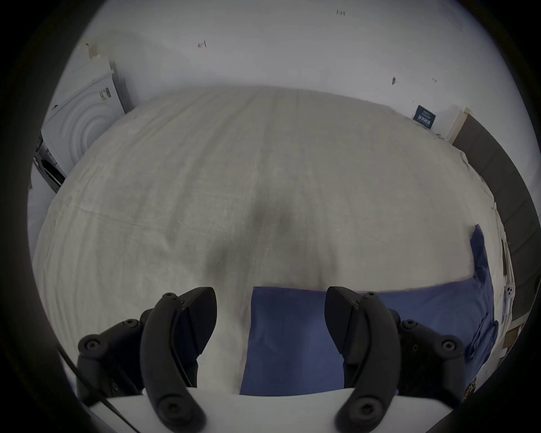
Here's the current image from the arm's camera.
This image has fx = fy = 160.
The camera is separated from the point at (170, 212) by 185 millimeters.
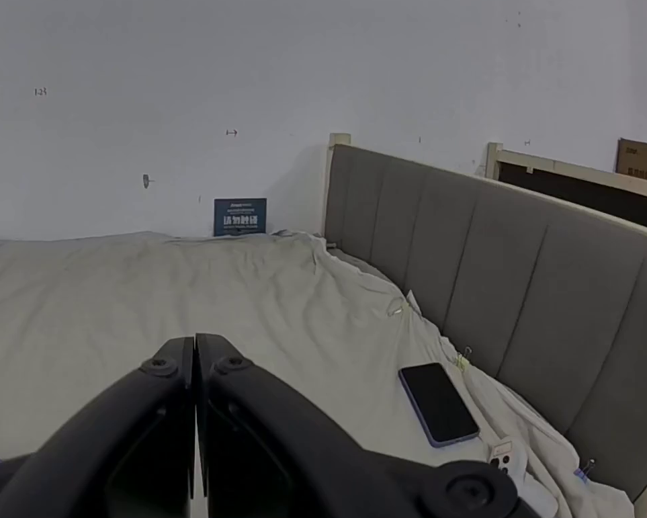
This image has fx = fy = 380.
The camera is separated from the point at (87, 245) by 959 millimeters.
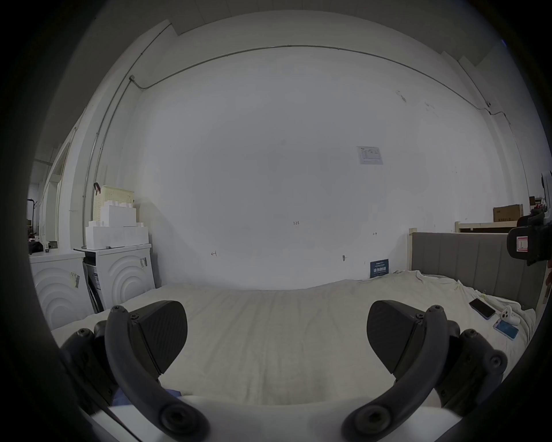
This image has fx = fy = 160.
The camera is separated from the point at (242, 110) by 1233 millimeters.
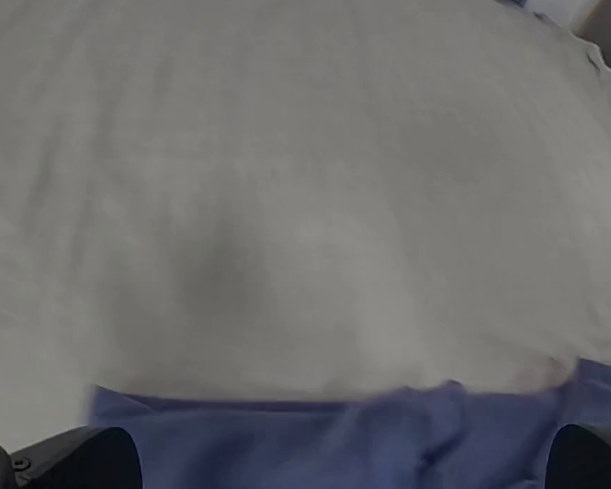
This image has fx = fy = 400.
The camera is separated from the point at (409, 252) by 308 millimeters.
